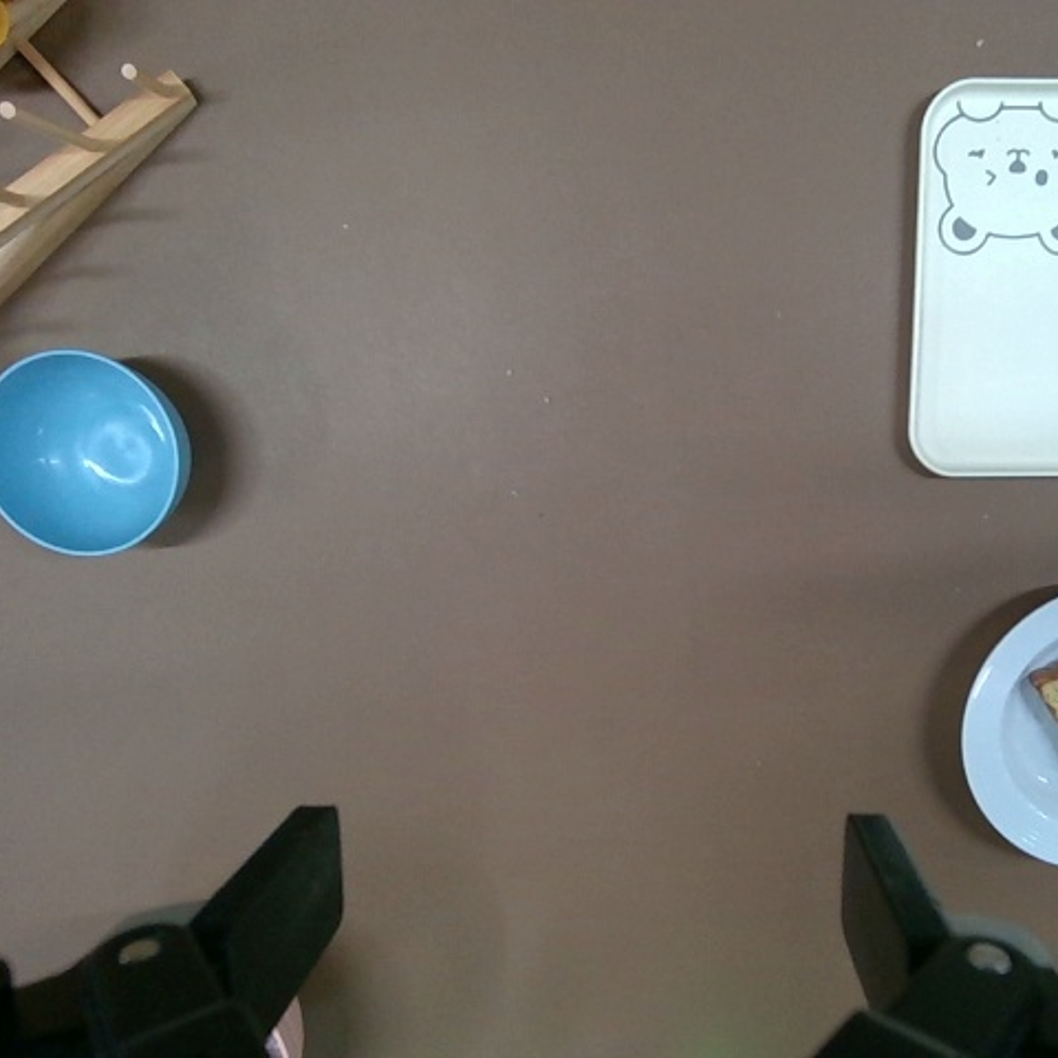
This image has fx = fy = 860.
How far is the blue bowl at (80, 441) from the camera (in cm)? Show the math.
Actual size: about 13.6 cm
Edge pixels: (35, 541), (123, 366)
Apparent size = sqrt((123 - 35)^2 + (541 - 366)^2) = 196 px
Distance = focal length * actual size / apparent size = 860 * 13.6 / 196 = 59.7 cm
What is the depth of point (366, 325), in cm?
59.4
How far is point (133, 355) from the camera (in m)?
0.595
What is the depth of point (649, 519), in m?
0.619
